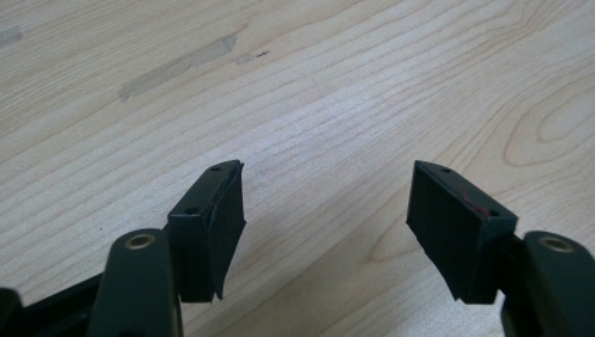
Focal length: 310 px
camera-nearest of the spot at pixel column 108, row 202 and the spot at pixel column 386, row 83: The spot at pixel column 108, row 202
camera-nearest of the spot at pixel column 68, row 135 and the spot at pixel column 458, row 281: The spot at pixel column 458, row 281
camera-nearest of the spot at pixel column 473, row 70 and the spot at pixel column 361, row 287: The spot at pixel column 361, row 287
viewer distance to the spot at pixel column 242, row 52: 153mm
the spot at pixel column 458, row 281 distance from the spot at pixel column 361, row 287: 46mm
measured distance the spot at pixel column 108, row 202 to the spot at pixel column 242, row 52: 92mm
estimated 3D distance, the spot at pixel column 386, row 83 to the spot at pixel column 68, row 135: 149mm
